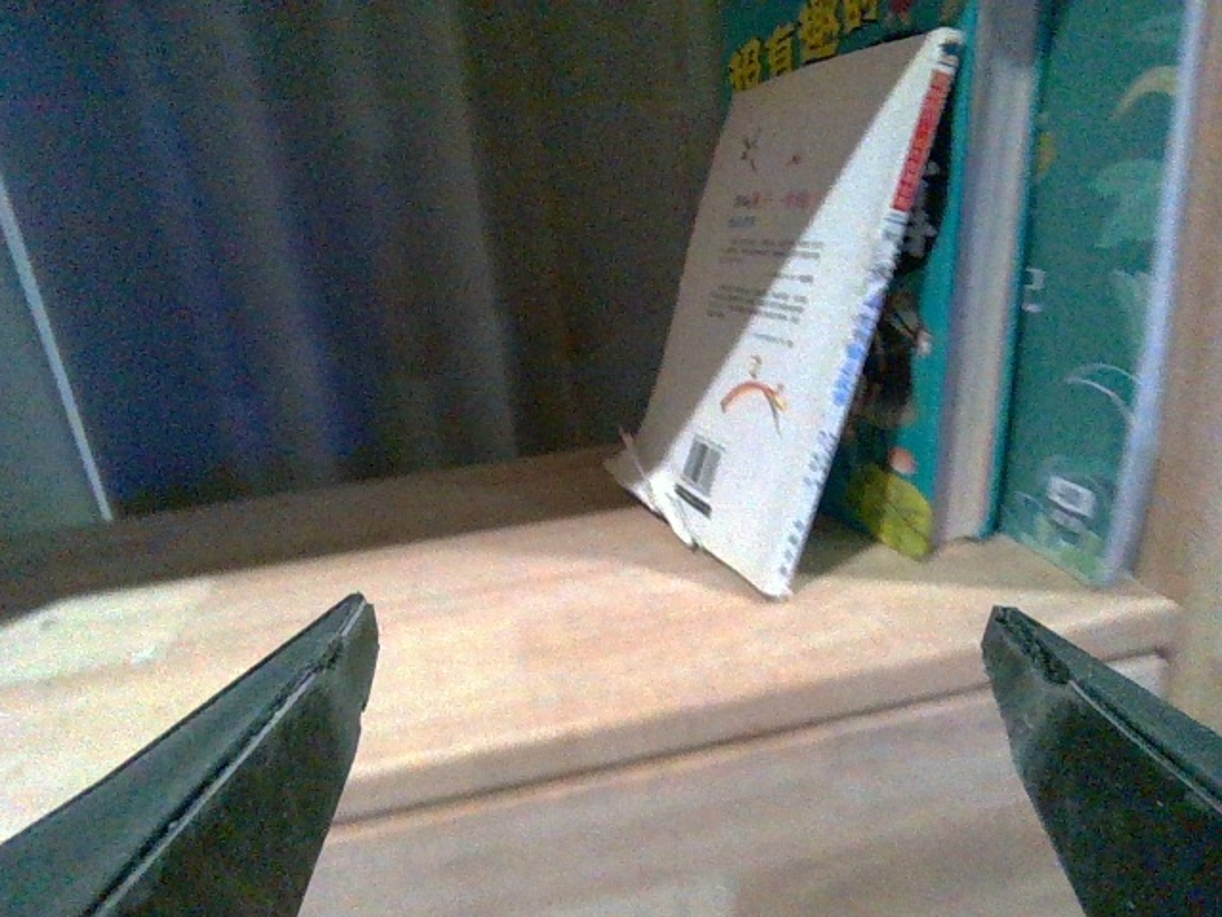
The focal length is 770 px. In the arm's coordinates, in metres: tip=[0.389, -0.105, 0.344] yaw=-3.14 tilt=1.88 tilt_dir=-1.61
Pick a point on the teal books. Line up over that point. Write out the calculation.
Teal books: pixel (1070, 287)
Going straight down, the gripper lands: below the picture
Gap right in the picture: about 0.161 m
Gap up in the picture: about 0.181 m
Picture right, in the arm's axes = (cos(yaw), sin(yaw)) = (cos(-3.14), sin(-3.14)) = (-1.000, -0.002)
Picture up, in the arm's axes = (-sin(yaw), cos(yaw)) = (0.002, -1.000)
Move = gap right * picture right + gap up * picture up = 0.161 * (-1.000, -0.002) + 0.181 * (0.002, -1.000) = (-0.161, -0.181) m
Target = tip + move = (0.389, -0.105) + (-0.161, -0.181) = (0.228, -0.286) m
Distance to move = sqrt((-0.161)^2 + (-0.181)^2) = 0.242 m
Lined up before moving (within 0.02 m)? 0.242 >= 0.02, so no
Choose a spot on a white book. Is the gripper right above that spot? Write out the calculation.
White book: pixel (793, 325)
Going straight down, the gripper lands: below the picture
Gap right in the picture: about 0.067 m
Gap up in the picture: about 0.207 m
Picture right, in the arm's axes = (cos(yaw), sin(yaw)) = (cos(-3.14), sin(-3.14)) = (-1.000, -0.002)
Picture up, in the arm's axes = (-sin(yaw), cos(yaw)) = (0.002, -1.000)
Move = gap right * picture right + gap up * picture up = 0.067 * (-1.000, -0.002) + 0.207 * (0.002, -1.000) = (-0.067, -0.207) m
Target = tip + move = (0.389, -0.105) + (-0.067, -0.207) = (0.322, -0.312) m
Distance to move = sqrt((-0.067)^2 + (-0.207)^2) = 0.218 m
Lined up (within 0.02 m)? 0.218 >= 0.02, so no
